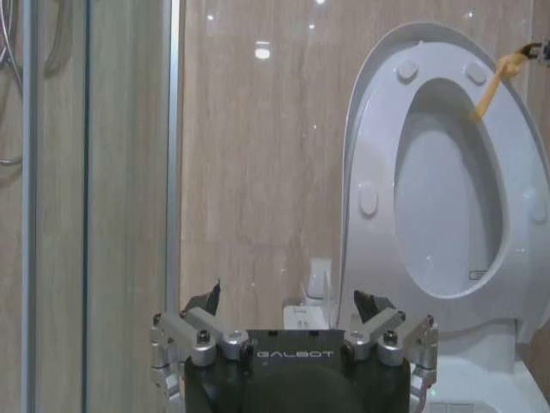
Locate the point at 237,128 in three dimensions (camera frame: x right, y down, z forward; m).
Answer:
(-0.113, -0.181, 0.788)

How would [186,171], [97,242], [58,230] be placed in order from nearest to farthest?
1. [58,230]
2. [97,242]
3. [186,171]

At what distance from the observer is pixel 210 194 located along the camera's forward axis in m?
0.771

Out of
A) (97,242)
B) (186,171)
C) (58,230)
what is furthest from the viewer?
(186,171)

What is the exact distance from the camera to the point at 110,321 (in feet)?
1.832

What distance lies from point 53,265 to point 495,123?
77.1 cm

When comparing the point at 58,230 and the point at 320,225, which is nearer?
the point at 58,230

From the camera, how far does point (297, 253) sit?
2.617 ft

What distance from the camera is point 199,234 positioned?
761mm

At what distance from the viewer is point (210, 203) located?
0.769 metres

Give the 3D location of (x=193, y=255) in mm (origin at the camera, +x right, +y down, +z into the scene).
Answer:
(-227, 85, 757)

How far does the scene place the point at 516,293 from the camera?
1.651ft

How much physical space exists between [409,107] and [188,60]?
583 mm

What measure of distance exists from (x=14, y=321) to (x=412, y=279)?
109.1 cm

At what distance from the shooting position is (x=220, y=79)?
2.593 ft

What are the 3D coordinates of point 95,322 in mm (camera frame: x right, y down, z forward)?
(-326, 145, 499)

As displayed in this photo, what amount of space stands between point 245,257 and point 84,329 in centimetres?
38.8

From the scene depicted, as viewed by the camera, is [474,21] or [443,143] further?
[474,21]

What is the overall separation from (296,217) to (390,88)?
1.155ft

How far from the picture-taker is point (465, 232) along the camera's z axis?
1.852ft

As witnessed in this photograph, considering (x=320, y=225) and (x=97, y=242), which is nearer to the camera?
(x=97, y=242)

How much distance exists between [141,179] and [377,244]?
0.530 metres

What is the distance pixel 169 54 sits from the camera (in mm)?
714
